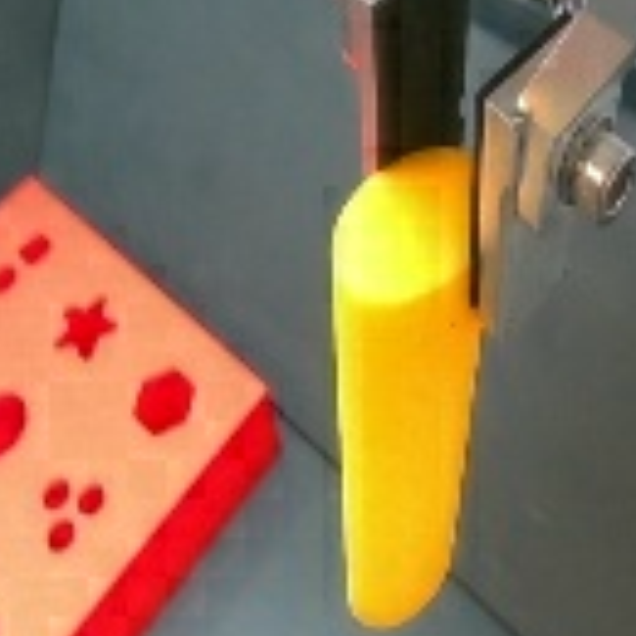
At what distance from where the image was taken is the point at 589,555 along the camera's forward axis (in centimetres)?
37.0

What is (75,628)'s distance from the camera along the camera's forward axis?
0.390 meters

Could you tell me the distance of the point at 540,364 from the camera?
0.383 metres

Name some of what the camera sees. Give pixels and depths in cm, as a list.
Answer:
- peg [413,398]: 15.5 cm

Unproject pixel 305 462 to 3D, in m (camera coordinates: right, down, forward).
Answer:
(-0.007, 0.067, 0.476)

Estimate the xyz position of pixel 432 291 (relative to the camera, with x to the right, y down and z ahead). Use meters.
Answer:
(0.021, -0.004, 0.140)

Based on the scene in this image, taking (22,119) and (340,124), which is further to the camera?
(22,119)

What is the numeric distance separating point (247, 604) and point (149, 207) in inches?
8.90

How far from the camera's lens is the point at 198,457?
429 millimetres

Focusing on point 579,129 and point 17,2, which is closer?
point 579,129

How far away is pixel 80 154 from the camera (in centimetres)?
59.4

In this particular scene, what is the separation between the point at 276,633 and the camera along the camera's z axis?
0.425 meters

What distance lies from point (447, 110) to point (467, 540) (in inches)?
11.58

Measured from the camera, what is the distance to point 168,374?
0.463 m

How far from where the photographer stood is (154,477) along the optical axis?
1.399 feet

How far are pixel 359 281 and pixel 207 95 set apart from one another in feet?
1.291

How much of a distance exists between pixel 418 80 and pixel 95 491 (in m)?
0.335

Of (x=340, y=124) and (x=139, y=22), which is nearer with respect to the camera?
(x=340, y=124)
